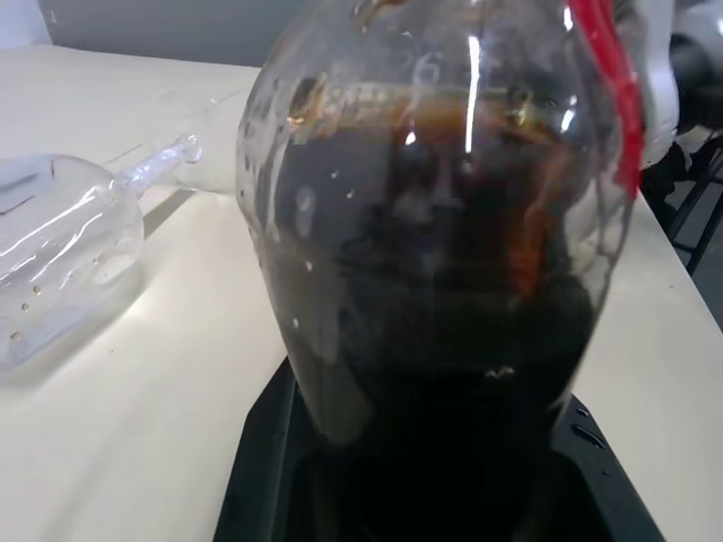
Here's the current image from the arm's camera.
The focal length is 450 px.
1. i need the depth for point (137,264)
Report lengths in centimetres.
~23 centimetres
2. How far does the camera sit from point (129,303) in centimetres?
~21 centimetres
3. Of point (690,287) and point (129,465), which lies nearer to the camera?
point (129,465)
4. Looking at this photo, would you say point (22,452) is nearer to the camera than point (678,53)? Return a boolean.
true
